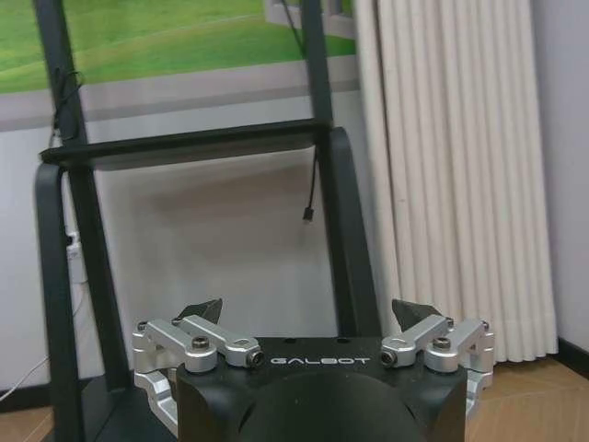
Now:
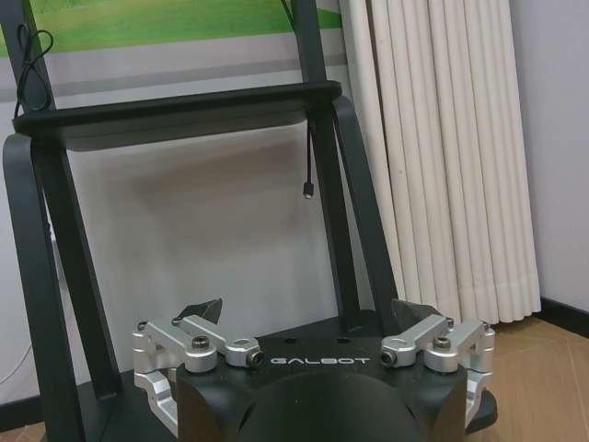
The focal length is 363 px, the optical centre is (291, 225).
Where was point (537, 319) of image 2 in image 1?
[552, 361]
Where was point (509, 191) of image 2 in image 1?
[523, 225]
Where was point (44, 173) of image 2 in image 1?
[73, 192]
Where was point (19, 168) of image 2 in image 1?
[48, 191]
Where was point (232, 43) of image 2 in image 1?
[248, 72]
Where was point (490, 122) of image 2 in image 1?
[505, 152]
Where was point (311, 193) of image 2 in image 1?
[310, 218]
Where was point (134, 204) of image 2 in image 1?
[154, 218]
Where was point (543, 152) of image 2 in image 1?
[564, 186]
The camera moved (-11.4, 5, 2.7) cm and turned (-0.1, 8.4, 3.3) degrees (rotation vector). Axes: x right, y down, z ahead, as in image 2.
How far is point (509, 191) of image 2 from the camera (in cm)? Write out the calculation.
In image 1: (523, 225)
Lens distortion: small
Corrected for the turn = (523, 225) rotated by (0.1, -8.4, -3.3) degrees = (454, 214)
Parallax in x = 454 - 509 = -55 px
Pixels from centre = 454 - 291 = 163 px
Depth = (focal length · move right - pixels from centre · move ahead) / parallax = (363 · (-11.4) - 163 · 2.7) / (-55) = (-4138.2 - 440.1) / (-55) = -4578.3 / (-55) = 83.2 cm
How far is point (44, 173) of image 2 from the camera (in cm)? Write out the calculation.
In image 1: (73, 192)
Lens distortion: small
Corrected for the turn = (73, 192) rotated by (0.1, -8.4, -3.3) degrees = (-9, 203)
Parallax in x = -9 - 44 = -53 px
Pixels from centre = -9 - 291 = -300 px
Depth = (focal length · move right - pixels from centre · move ahead) / parallax = (363 · (-11.4) - (-300) · 2.7) / (-53) = (-4138.2 - (-810)) / (-53) = -3328.2 / (-53) = 62.8 cm
